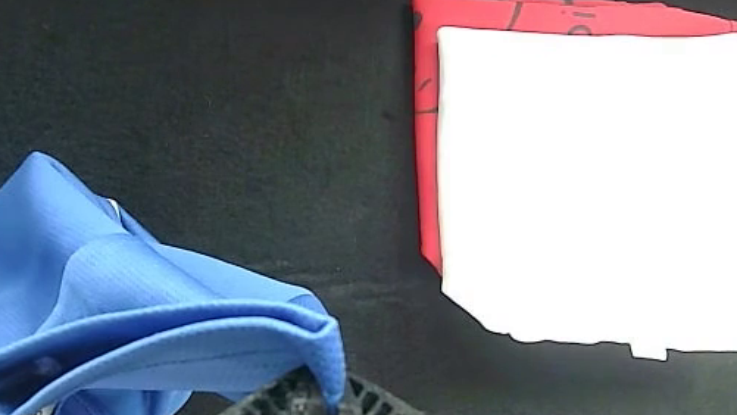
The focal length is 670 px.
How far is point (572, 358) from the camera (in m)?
0.332
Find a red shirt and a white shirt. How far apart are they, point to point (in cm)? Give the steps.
Red shirt: at (428, 100), depth ~ 31.4 cm
White shirt: at (614, 187), depth ~ 29.7 cm
Difference across the image ~ 9.1 cm
Depth difference = 31.4 - 29.7 = 1.7 cm
Total distance = sqrt(difference across the image**2 + depth difference**2) = sqrt(9.1**2 + 1.7**2) = 9.3 cm
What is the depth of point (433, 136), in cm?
31.0
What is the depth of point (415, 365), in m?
0.320
